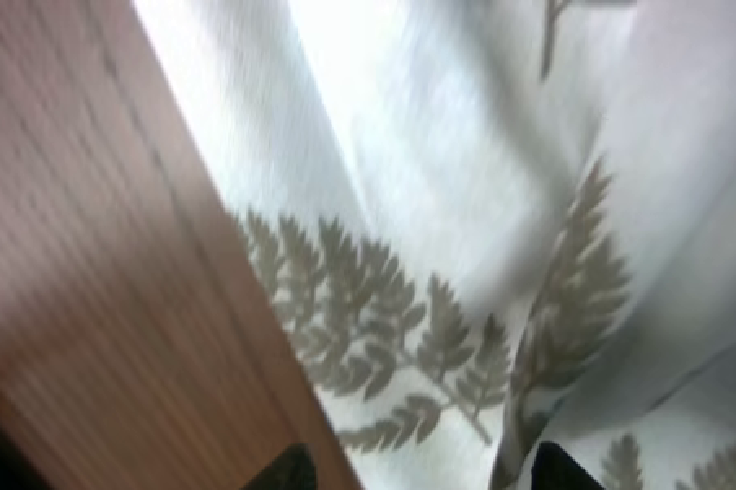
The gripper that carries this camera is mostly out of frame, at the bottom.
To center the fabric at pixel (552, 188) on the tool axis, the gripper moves 0.026 m right and 0.046 m up.
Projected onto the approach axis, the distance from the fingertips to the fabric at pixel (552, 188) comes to 0.033 m.
